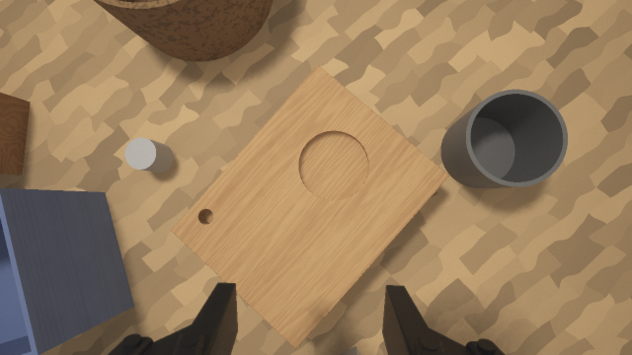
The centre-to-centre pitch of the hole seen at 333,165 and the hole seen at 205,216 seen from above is 9.2 cm.
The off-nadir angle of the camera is 5 degrees.
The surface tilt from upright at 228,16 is 1 degree.
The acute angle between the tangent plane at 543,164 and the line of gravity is 1 degree.
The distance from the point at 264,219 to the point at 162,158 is 9.6 cm.
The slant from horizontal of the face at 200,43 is 88 degrees.
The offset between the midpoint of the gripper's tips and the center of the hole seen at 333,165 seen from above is 6.3 cm.
